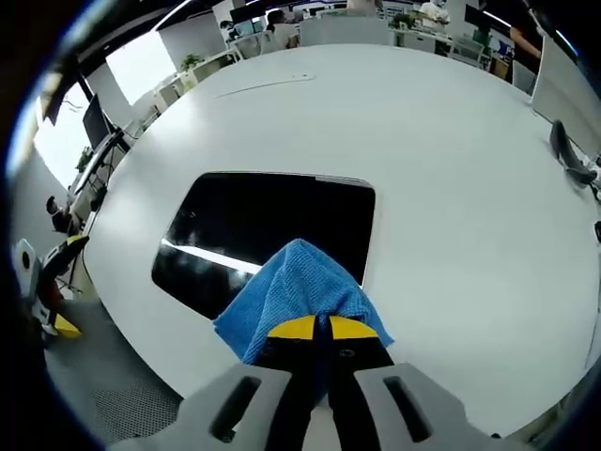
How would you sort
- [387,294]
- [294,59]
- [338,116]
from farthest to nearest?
[294,59]
[338,116]
[387,294]

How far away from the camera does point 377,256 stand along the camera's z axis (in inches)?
5.84

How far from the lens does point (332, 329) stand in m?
0.091

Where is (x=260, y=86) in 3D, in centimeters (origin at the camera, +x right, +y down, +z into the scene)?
(-12.8, -35.3, 38.6)

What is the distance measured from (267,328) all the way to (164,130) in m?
0.634

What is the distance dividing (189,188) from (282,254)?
0.660 feet

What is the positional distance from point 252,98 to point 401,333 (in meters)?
0.475

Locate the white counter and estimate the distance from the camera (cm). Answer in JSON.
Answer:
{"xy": [451, 188], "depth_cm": 16.6}

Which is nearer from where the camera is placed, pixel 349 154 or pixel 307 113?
pixel 349 154

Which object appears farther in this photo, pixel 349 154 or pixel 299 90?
pixel 299 90

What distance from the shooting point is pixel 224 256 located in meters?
0.166

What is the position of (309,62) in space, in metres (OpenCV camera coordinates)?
(-0.009, -0.519, 0.454)

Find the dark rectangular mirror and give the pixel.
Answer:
(268, 235)

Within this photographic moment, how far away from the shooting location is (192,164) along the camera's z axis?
261 millimetres

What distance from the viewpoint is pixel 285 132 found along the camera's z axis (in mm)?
250

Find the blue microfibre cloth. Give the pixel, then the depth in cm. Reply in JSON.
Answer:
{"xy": [293, 290], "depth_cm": 11.1}

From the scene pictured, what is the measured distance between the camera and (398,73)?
337mm

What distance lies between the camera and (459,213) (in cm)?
15.2

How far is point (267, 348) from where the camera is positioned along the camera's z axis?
0.074 metres

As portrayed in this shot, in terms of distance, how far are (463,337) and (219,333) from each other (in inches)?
7.42
